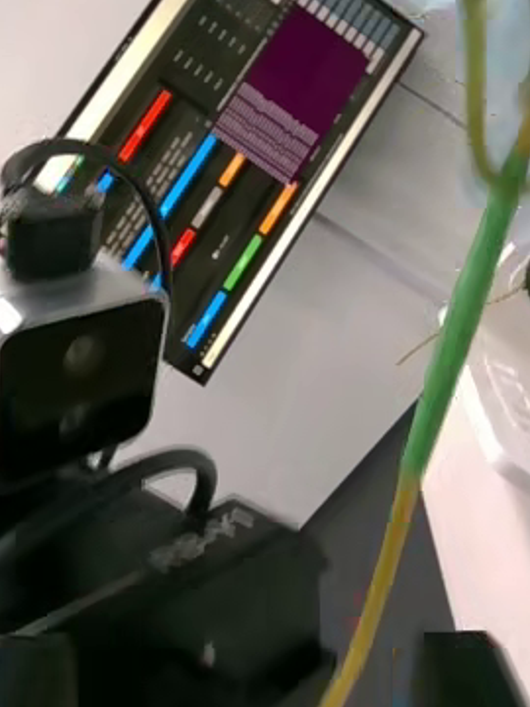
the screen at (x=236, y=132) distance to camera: 188 cm
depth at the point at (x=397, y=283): 244 cm
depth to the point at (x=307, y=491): 284 cm
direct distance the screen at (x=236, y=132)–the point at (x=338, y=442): 125 cm
